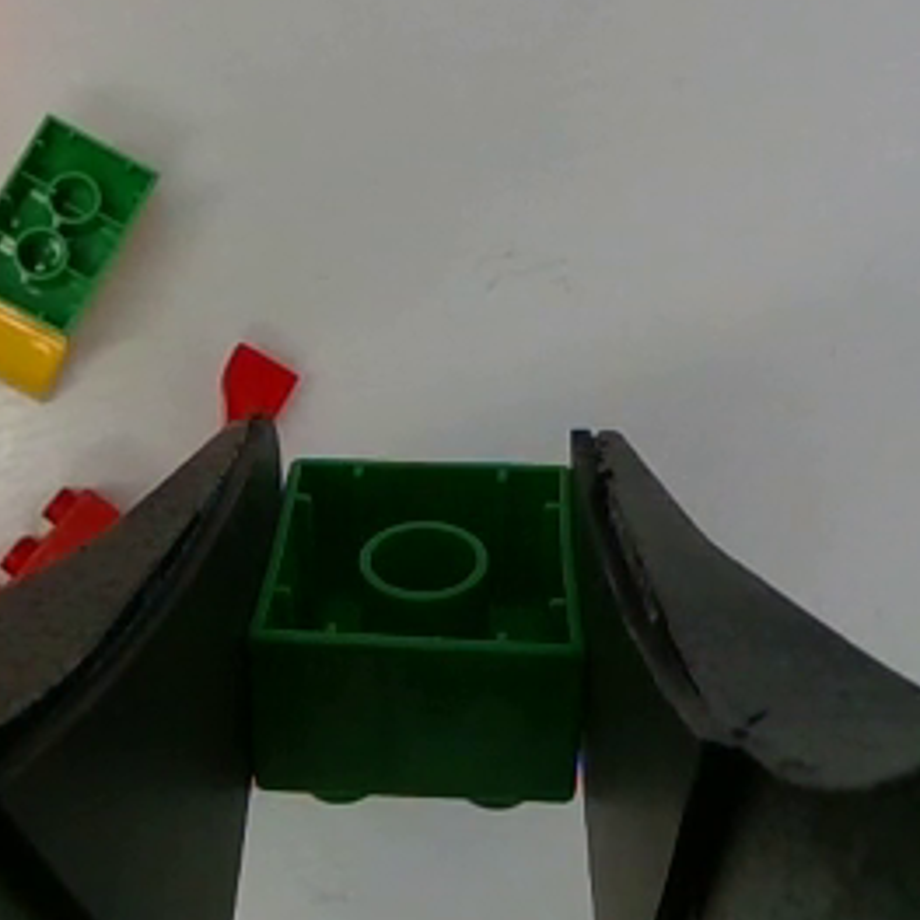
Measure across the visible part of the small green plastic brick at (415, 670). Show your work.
True span ≈ 3.4 cm
Opposite edges: (413, 794), (420, 465)
Apparent span = sqrt((420 - 413)^2 + (794 - 465)^2) = 329 px
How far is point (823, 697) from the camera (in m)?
0.077
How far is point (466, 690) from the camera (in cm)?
12.3
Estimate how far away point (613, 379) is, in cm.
41.3
